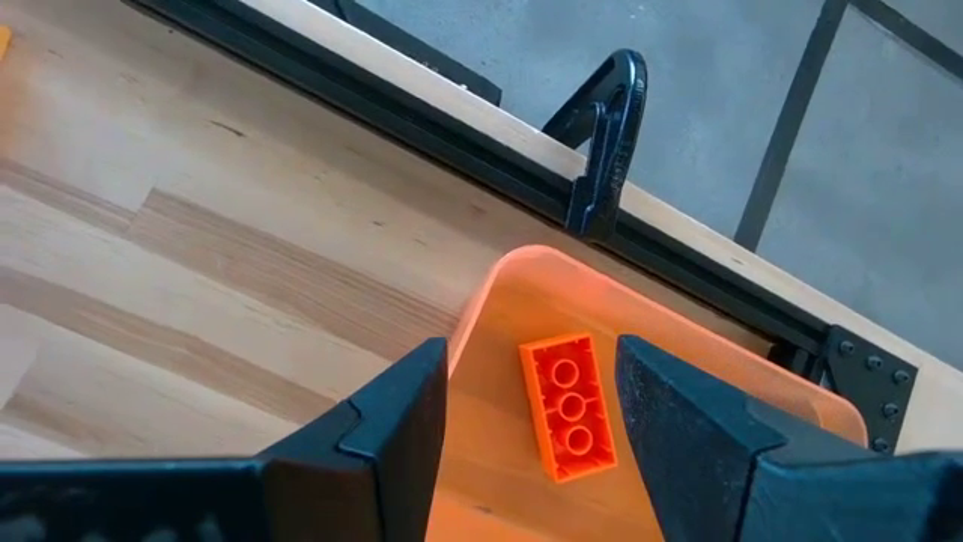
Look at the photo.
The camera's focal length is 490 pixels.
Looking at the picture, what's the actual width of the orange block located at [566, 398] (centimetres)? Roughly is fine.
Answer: A gripper closing on the orange block located at [566, 398] needs an opening of about 4 centimetres.
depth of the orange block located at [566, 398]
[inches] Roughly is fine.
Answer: The orange block located at [566, 398] lies at roughly 9 inches from the camera.
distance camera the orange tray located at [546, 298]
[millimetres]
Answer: The orange tray located at [546, 298] lies at roughly 253 millimetres from the camera.
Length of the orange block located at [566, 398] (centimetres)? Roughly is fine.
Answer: The maximum extent of the orange block located at [566, 398] is roughly 7 centimetres.
